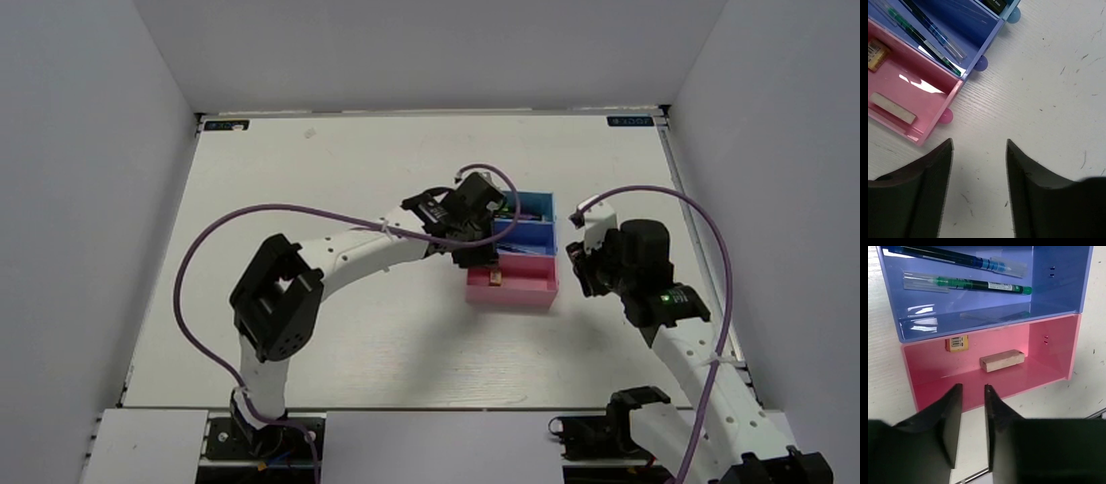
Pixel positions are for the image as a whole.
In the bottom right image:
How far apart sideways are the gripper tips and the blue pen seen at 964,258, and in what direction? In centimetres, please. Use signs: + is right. -1.1
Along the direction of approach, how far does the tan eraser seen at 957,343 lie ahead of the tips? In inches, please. 2.7
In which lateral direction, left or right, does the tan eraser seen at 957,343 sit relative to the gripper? left
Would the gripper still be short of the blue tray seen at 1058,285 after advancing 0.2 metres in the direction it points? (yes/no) no
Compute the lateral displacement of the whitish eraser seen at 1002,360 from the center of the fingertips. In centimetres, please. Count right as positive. +3.1
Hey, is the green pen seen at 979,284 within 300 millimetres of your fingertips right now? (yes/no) yes
